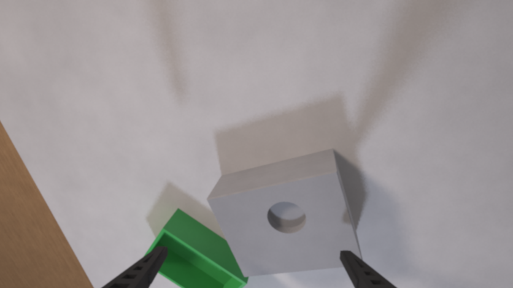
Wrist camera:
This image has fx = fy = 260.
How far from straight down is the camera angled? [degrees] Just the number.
25
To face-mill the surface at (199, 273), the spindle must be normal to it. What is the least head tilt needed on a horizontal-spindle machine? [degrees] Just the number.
1
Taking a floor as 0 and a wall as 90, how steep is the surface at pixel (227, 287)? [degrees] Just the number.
90
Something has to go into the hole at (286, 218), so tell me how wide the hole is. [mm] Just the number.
26
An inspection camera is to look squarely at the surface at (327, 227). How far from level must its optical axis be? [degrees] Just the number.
90
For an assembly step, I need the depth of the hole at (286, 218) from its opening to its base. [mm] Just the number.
6
